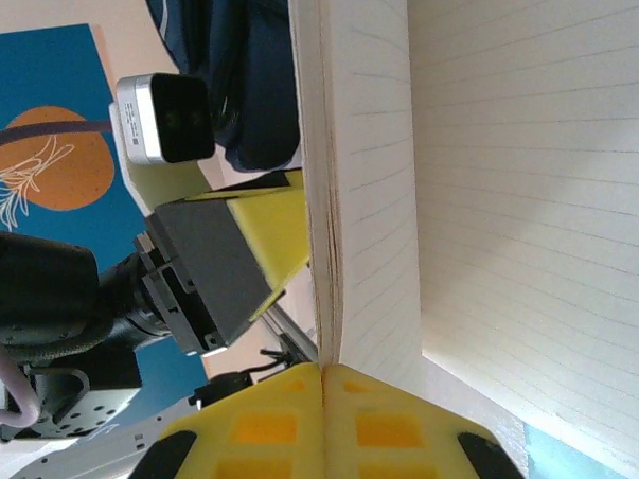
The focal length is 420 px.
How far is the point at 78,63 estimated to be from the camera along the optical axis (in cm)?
63.5

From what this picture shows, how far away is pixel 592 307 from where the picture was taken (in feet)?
0.429

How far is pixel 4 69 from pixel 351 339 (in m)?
0.730

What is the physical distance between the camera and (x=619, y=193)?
4.46 inches

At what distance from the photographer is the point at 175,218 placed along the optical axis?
6.07 inches

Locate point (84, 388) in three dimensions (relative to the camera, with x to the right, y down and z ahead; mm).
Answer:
(-139, 88, 245)

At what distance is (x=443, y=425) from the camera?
2.57 inches

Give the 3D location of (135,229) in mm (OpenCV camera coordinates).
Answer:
(-317, -17, 714)

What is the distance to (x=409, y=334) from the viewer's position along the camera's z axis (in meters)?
0.165

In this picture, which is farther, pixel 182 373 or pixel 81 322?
pixel 182 373

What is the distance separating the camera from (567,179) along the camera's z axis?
0.125 m

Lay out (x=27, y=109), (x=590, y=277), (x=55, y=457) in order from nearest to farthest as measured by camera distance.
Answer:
(x=590, y=277)
(x=55, y=457)
(x=27, y=109)

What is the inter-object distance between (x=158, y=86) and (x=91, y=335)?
141mm

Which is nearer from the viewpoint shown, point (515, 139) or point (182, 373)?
point (515, 139)

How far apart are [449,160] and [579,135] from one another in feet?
0.175

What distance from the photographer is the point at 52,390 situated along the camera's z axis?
247 millimetres

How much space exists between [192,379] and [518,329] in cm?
75.2

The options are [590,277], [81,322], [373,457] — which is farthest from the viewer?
[81,322]

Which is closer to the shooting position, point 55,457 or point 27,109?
point 55,457

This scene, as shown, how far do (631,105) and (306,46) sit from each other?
8.5cm

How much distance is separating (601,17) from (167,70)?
701mm

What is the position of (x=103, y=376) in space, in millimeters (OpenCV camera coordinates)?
(-134, 85, 257)

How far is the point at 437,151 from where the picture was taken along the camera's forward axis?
6.71 inches
